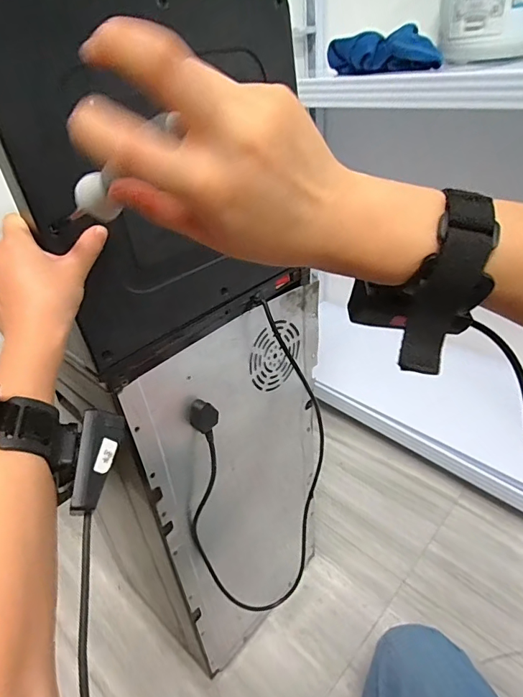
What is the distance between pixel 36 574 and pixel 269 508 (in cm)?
58.5

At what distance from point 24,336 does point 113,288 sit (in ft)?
0.359

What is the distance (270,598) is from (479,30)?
1231 mm

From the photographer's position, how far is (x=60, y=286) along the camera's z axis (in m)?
0.330

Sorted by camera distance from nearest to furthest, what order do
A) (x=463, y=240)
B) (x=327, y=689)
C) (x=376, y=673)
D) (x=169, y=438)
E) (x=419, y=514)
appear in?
1. (x=463, y=240)
2. (x=169, y=438)
3. (x=376, y=673)
4. (x=327, y=689)
5. (x=419, y=514)

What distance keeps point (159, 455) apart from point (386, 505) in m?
0.824

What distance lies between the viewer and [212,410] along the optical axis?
0.510 metres

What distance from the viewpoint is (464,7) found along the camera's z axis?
875 millimetres

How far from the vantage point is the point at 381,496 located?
1150 millimetres

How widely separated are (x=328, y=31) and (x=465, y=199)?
139.9 cm

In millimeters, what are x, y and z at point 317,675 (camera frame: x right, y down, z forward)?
(106, 620, 829)

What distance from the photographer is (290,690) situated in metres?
0.814

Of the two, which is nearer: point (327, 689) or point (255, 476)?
point (255, 476)

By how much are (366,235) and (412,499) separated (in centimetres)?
108.5

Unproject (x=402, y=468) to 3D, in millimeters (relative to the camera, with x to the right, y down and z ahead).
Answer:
(391, 333, 1208)

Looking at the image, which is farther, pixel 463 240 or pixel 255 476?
pixel 255 476

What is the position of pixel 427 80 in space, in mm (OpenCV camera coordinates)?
(373, -600, 979)

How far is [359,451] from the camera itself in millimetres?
1271

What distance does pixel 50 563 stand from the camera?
0.253m

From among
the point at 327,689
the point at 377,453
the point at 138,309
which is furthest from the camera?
the point at 377,453

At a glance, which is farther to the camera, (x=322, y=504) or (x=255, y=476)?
(x=322, y=504)

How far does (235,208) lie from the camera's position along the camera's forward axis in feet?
0.592

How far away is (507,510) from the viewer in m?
1.036
